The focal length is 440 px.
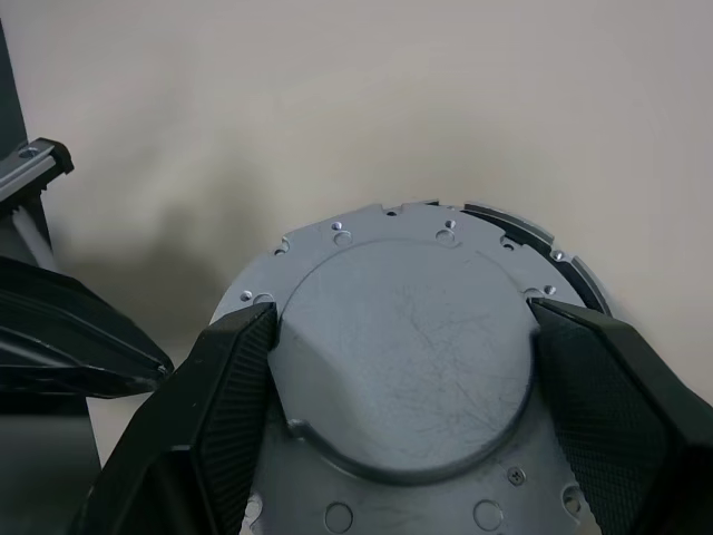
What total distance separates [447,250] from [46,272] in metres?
0.108

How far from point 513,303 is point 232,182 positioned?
5.74 inches

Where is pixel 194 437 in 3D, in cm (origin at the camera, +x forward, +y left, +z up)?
(5.7, 2.0, -2.2)

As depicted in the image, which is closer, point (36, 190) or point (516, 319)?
point (516, 319)

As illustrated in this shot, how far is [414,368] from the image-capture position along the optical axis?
88 mm

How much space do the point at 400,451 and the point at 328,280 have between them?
0.040m

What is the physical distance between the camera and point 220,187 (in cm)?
20.1

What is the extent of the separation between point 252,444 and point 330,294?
35 mm

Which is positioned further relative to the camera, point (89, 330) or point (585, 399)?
point (89, 330)

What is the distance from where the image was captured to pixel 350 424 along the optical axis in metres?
0.081

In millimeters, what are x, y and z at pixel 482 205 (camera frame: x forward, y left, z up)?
(128, -39, 18)

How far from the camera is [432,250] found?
0.340 ft

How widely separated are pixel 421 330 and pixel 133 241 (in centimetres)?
15.7

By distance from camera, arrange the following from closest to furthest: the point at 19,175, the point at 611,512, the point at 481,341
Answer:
the point at 611,512 < the point at 481,341 < the point at 19,175

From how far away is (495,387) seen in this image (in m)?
0.085

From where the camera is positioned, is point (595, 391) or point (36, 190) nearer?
point (595, 391)

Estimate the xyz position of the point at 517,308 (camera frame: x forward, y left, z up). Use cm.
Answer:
(9.5, -3.6, -0.9)

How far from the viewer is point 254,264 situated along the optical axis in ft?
0.357

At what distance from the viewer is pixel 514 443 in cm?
8.1

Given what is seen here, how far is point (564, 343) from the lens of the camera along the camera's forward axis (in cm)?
8.1

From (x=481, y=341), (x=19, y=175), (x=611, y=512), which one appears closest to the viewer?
(x=611, y=512)

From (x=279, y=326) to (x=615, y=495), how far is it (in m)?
0.066

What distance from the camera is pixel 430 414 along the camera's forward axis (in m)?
0.082
